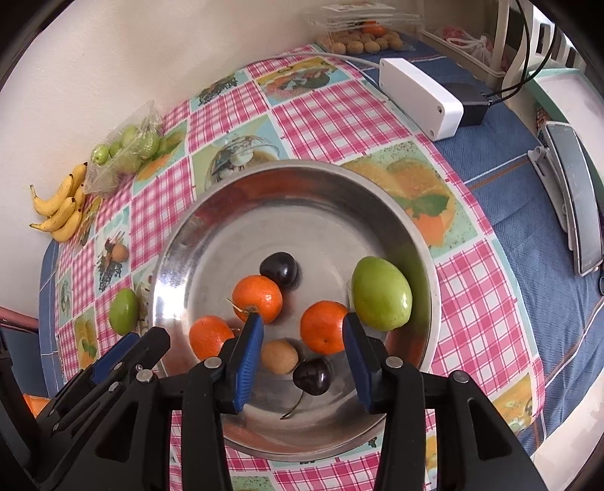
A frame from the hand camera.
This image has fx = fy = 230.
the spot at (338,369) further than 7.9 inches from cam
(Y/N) N
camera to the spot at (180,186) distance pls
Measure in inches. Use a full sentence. The camera is separated from the spot at (180,186) by 10.0 inches.
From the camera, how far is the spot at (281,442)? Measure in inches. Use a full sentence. The scene depth at the spot at (281,442) is 5.1 inches.
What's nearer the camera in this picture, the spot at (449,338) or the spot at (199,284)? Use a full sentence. In the comparison between the spot at (449,338) and the spot at (199,284), the closer to the camera is the spot at (449,338).
